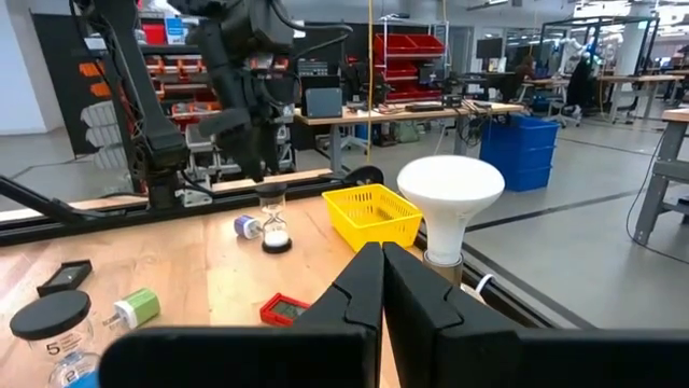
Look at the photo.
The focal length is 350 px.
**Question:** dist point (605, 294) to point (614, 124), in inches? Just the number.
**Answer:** 188.8

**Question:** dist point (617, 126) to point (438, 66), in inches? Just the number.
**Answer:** 124.2

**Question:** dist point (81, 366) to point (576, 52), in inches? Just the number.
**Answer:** 234.9

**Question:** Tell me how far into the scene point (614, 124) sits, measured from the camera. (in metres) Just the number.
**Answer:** 5.308

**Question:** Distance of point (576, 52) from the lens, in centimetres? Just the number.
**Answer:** 473.6

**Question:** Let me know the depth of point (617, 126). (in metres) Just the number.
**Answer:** 5.407

